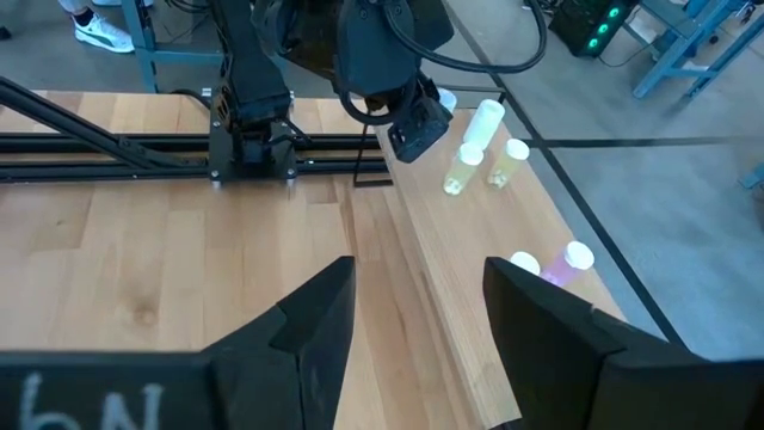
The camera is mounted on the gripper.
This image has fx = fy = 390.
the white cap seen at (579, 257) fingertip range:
306 millimeters.
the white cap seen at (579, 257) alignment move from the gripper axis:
174 millimeters right and 111 millimeters down.
